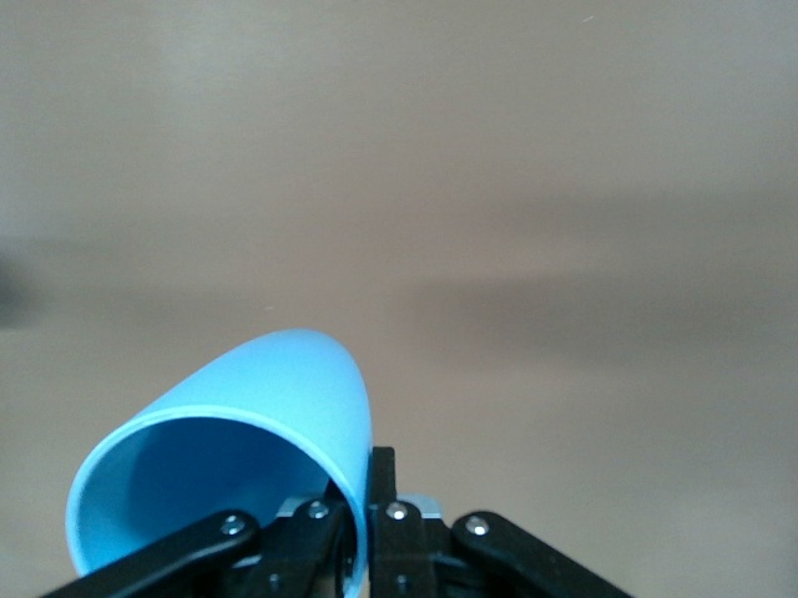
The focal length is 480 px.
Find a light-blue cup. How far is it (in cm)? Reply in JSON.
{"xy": [269, 422], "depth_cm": 12.3}
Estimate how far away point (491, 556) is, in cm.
9.9
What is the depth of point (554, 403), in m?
0.446
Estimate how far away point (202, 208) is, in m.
0.398
